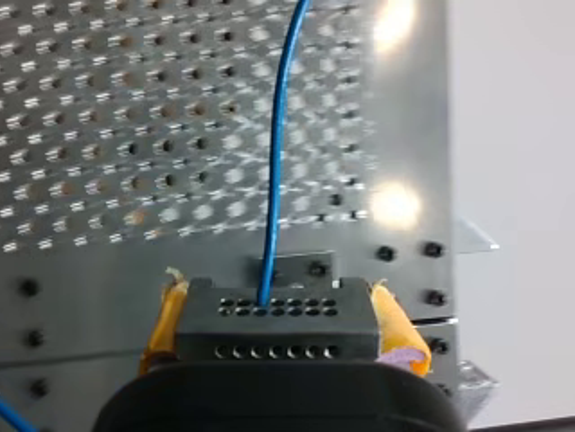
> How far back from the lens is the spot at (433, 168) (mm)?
It's 333 mm away.
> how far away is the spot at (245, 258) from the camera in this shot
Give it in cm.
About 32.4 cm from the camera.
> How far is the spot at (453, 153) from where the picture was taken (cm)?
33.9 cm or so.
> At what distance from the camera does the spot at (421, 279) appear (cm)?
33.6 cm from the camera.
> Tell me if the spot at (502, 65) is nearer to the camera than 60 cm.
yes
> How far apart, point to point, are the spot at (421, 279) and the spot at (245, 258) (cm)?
Straight line: 10.9 cm.
